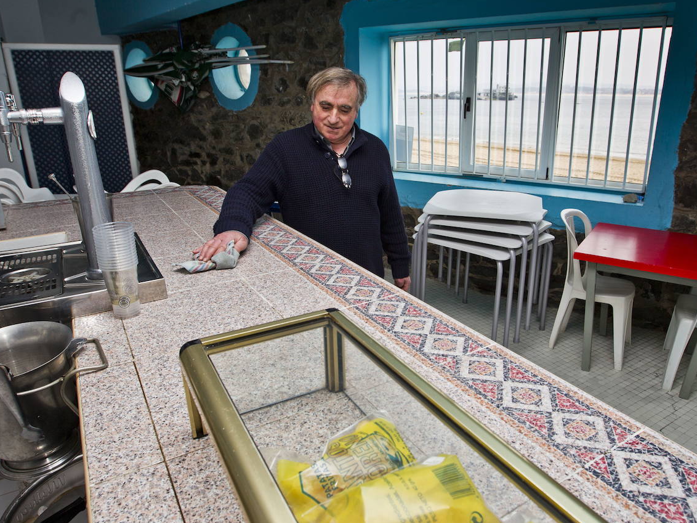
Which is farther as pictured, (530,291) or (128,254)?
(530,291)

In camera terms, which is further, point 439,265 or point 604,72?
point 439,265

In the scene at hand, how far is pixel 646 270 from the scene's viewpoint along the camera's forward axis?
235 centimetres

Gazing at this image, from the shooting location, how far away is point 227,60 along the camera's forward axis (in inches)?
206

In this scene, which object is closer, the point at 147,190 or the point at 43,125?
the point at 147,190

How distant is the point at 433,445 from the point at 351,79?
1.61m

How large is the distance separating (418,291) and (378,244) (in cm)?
109

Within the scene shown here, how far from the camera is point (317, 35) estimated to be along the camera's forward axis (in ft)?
14.3

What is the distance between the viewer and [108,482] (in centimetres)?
76

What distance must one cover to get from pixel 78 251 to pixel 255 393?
3.61ft

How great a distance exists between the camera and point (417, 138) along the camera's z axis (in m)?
4.33

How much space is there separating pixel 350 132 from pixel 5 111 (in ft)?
3.78

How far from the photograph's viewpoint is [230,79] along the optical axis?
17.8 ft

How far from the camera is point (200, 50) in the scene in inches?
216

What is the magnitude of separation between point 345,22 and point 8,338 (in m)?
3.67

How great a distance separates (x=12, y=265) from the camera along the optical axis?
1.52 m

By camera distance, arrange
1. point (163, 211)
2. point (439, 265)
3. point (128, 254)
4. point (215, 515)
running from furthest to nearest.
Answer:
point (439, 265), point (163, 211), point (128, 254), point (215, 515)

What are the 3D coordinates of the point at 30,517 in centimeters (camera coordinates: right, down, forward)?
(-67, 54, 112)

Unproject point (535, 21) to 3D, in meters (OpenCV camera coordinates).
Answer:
(1.27, -1.62, 3.32)

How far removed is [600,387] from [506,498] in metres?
2.40

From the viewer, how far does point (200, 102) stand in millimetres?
5886

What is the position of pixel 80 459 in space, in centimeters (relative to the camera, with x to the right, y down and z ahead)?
(-58, 43, 113)

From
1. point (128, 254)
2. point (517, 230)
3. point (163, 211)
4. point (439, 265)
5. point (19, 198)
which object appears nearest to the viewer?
point (128, 254)
